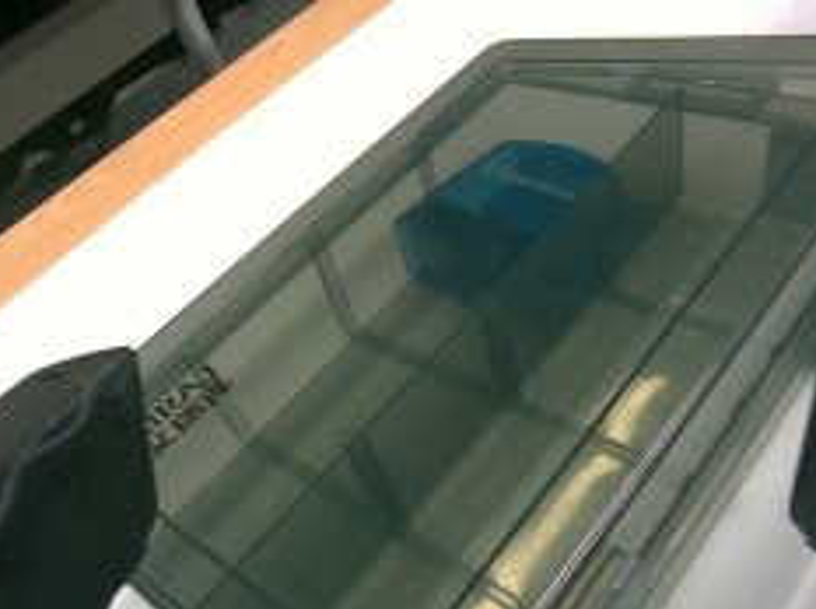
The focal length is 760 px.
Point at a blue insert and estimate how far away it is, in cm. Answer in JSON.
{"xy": [499, 211], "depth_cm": 23.6}
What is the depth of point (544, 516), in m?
0.187
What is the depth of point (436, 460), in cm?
19.3
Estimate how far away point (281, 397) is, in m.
0.233
